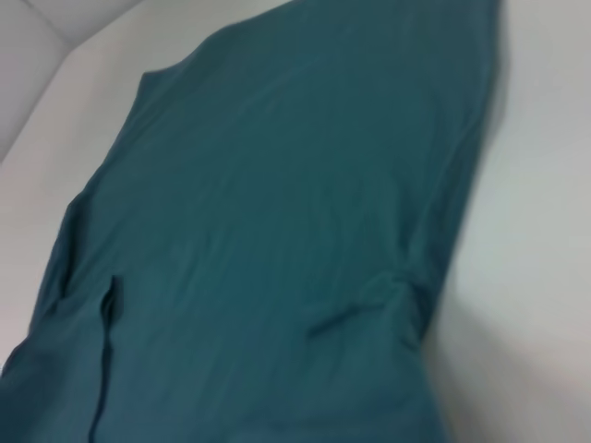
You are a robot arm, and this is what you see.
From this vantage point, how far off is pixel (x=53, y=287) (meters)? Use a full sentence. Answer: Along the camera's viewing axis, pixel (x=53, y=287) is 0.565 meters out.
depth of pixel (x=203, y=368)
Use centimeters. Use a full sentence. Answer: From the lens, pixel (x=203, y=368) is about 38.3 centimeters away.
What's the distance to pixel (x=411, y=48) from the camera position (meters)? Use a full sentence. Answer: The camera is separated from pixel (x=411, y=48) by 0.469 meters.
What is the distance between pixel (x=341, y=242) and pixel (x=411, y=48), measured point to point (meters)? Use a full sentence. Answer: The segment joining pixel (x=341, y=242) and pixel (x=411, y=48) has a length of 0.195 meters.
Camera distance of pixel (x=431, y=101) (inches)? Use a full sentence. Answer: Pixel (x=431, y=101) sits 16.1 inches from the camera.
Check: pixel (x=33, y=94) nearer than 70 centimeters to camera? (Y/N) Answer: N
